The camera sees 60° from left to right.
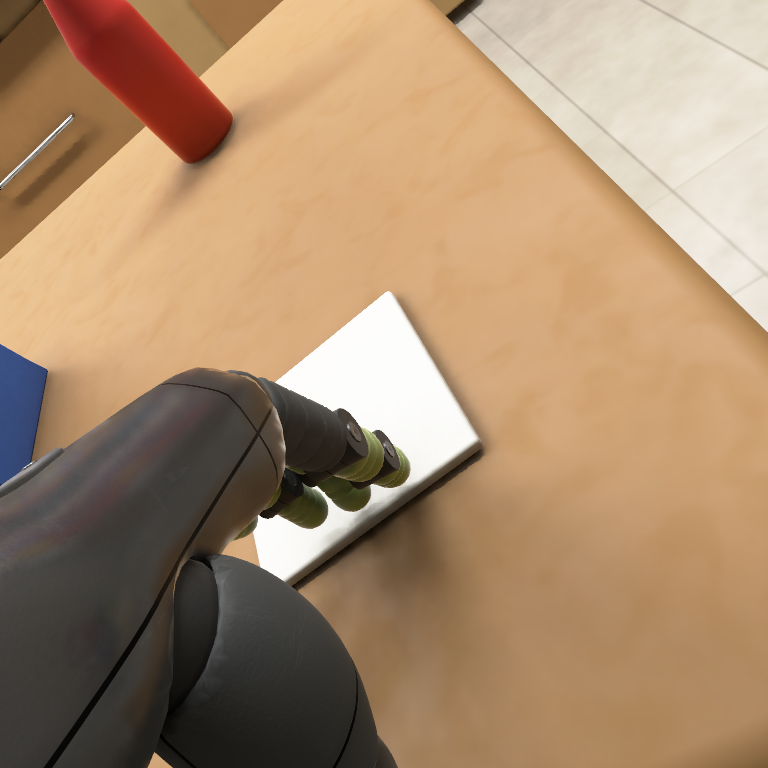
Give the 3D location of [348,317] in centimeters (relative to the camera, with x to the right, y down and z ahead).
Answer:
(-1.7, -3.2, 31.4)

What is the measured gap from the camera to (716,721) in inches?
6.06

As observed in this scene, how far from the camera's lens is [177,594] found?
0.091 meters

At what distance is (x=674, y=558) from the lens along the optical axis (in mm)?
177

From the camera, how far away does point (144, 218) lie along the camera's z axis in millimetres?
539

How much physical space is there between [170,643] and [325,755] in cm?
3.2

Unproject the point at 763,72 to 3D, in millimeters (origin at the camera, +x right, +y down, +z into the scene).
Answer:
(789, -648, 1369)

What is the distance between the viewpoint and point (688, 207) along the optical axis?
1.303 metres

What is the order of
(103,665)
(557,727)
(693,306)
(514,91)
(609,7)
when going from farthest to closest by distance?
(609,7) → (514,91) → (693,306) → (557,727) → (103,665)

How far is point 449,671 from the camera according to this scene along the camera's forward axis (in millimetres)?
197

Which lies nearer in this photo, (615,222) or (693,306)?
(693,306)

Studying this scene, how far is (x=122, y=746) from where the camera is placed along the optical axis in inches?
2.90

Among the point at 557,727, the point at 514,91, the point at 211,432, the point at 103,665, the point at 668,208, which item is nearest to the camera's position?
the point at 103,665

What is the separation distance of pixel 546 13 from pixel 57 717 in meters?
2.264

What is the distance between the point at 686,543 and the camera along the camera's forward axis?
6.99 inches

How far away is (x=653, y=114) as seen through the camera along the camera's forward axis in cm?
148.9

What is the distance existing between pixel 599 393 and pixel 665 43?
67.42 inches

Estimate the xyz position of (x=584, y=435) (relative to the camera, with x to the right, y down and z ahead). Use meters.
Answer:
(0.064, 0.017, 0.211)

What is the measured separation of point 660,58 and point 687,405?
5.515 feet

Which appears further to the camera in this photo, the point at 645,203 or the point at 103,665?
the point at 645,203

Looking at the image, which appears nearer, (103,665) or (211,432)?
(103,665)

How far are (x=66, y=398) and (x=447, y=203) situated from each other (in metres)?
0.297

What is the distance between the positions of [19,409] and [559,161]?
37.9cm
